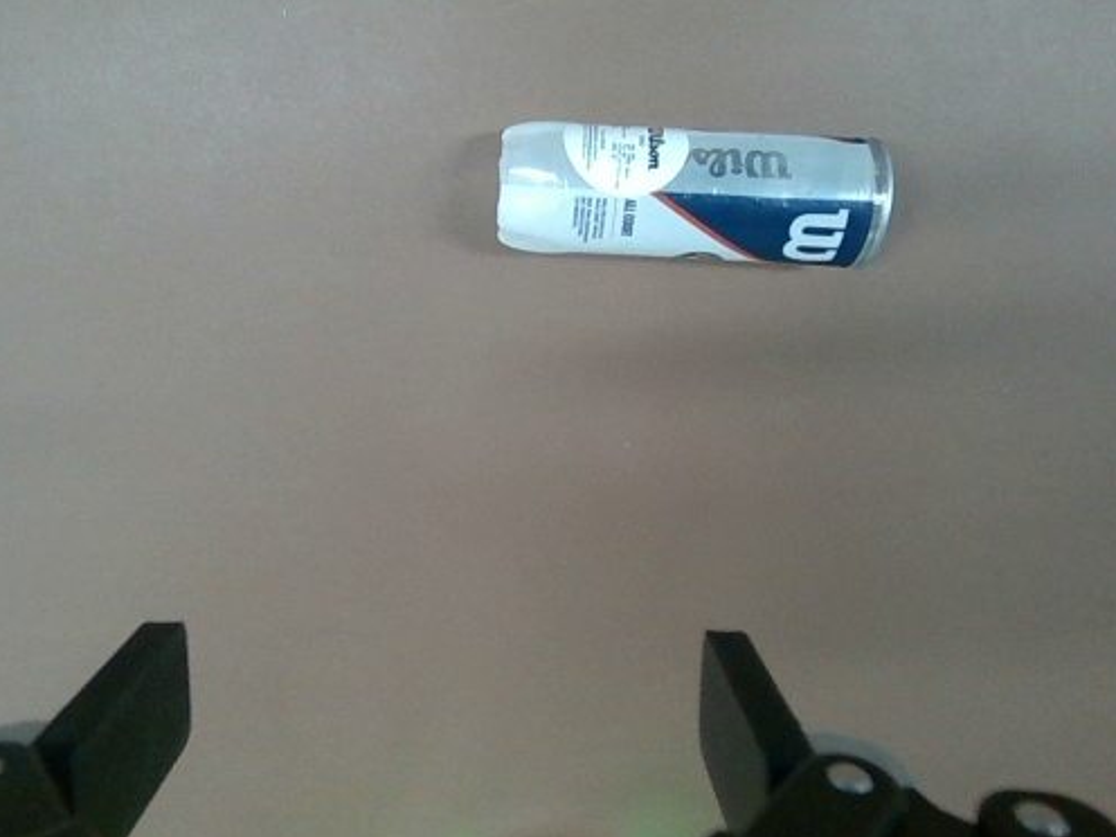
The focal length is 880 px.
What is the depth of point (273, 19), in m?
0.528
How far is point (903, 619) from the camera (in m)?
0.620
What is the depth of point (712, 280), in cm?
56.3
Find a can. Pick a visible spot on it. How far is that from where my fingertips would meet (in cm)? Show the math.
Where the fingertips would meet: at (447, 681), depth ≈ 16.4 cm
Can: at (597, 190), depth ≈ 47.7 cm
Ahead = object depth - fingertip depth = 47.7 - 16.4 = 31.3 cm
Right of the fingertips ≈ 6.2 cm
Down from the fingertips ≈ -15.0 cm
Straight-line distance = √(ahead² + right² + down²) = √(31.3² + 6.2² + (-15.0)²) = 35.3 cm
